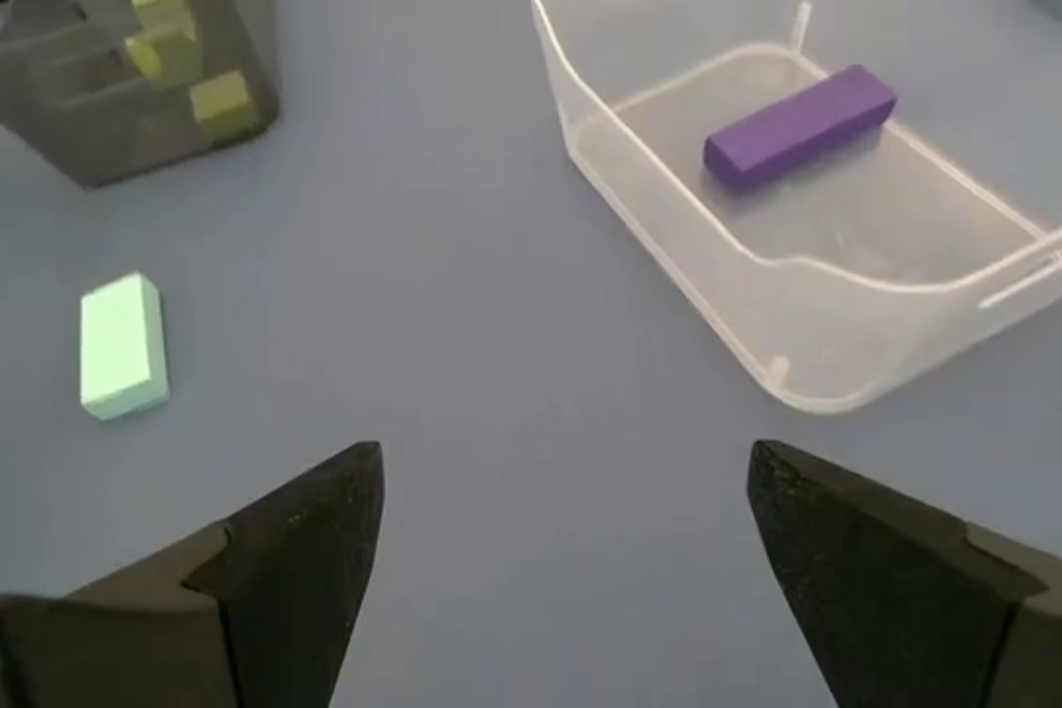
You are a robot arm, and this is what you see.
How wide does the hand have to open to take the teal cube, in centimetres?
=> My estimate is 3.2 centimetres.
Need to know how long the purple bar is before moving on. In centimetres, please.
=> Around 7.8 centimetres long.
